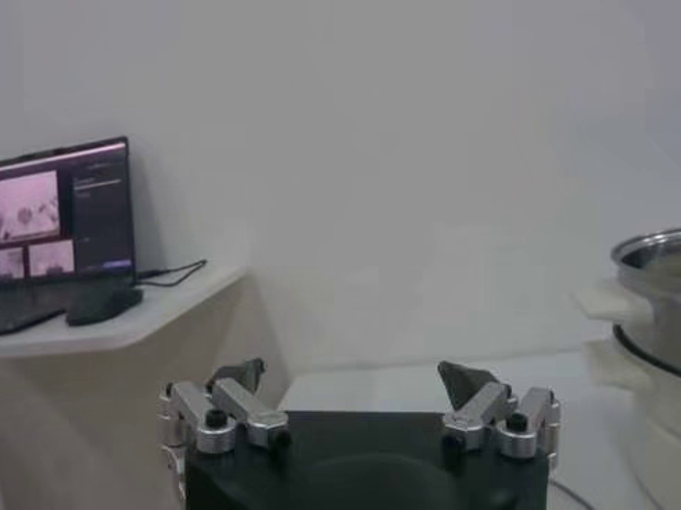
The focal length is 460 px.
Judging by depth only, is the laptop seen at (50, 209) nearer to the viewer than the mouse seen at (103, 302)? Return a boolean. False
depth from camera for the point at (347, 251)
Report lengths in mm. About 781 millimeters
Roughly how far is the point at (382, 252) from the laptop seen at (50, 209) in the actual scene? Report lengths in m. About 0.607 meters
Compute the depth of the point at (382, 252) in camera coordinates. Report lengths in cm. About 76.9 centimeters
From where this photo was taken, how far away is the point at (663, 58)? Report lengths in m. About 0.651 meters
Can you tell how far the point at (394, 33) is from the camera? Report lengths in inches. About 28.2 inches
